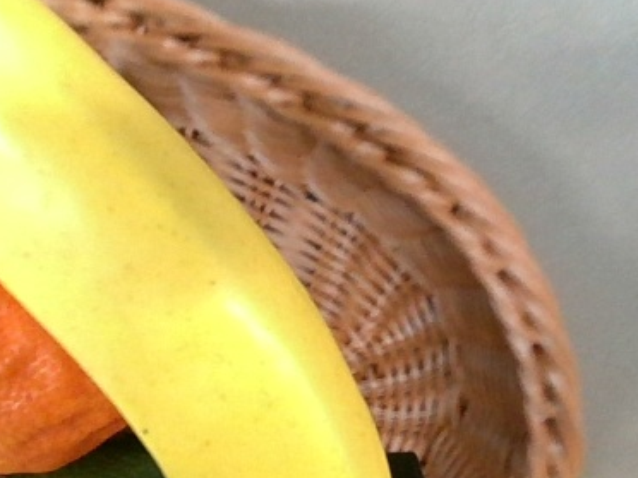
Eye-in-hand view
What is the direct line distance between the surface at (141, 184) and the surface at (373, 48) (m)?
Roughly 0.150 meters

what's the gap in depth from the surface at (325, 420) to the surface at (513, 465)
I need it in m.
Roughly 0.105 meters

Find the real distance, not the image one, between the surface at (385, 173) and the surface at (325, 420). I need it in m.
Roughly 0.090 meters

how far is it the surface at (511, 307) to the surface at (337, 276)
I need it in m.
Roughly 0.073 meters

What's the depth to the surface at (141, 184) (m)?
Roughly 0.099 meters

